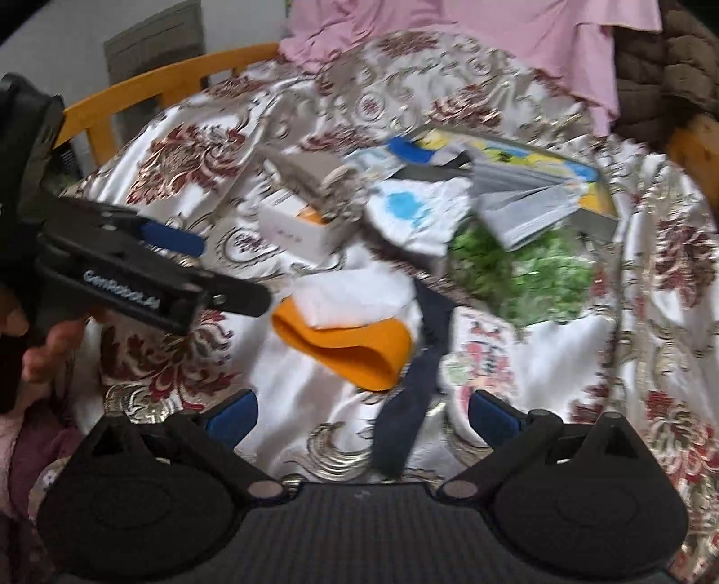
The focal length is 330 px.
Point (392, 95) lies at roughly 23.6 in from the camera.
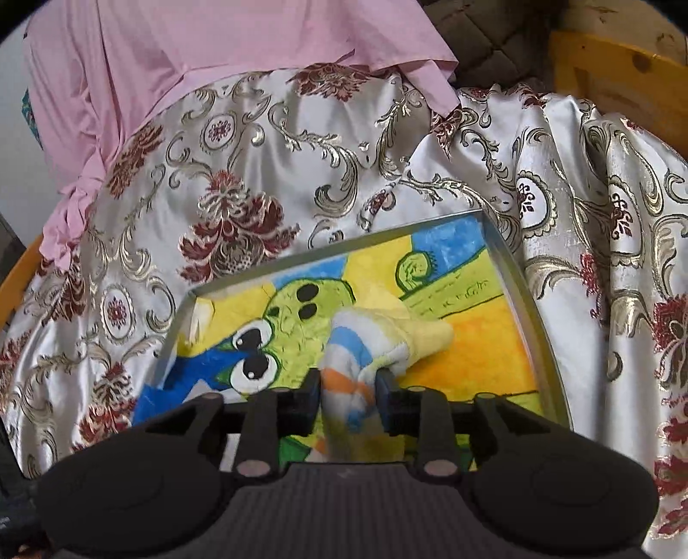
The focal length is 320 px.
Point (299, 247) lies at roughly 15.6 in from the camera.
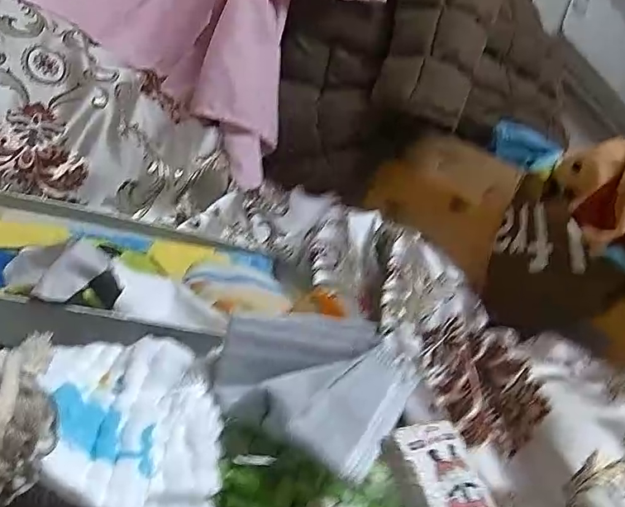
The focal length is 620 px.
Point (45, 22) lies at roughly 29.8 in from the camera.
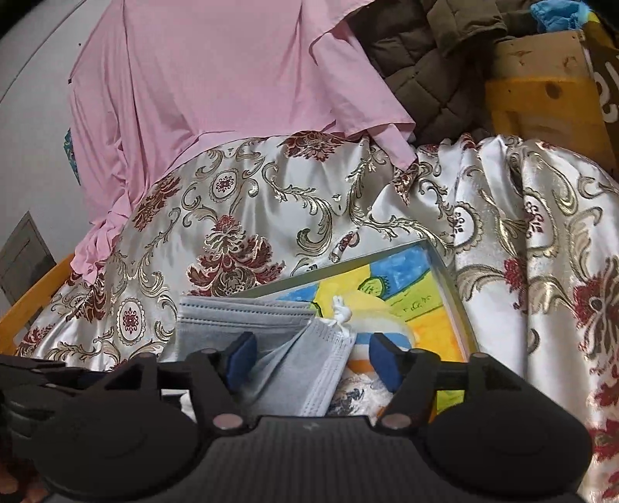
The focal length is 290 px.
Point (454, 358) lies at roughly 7.9 in from the camera.
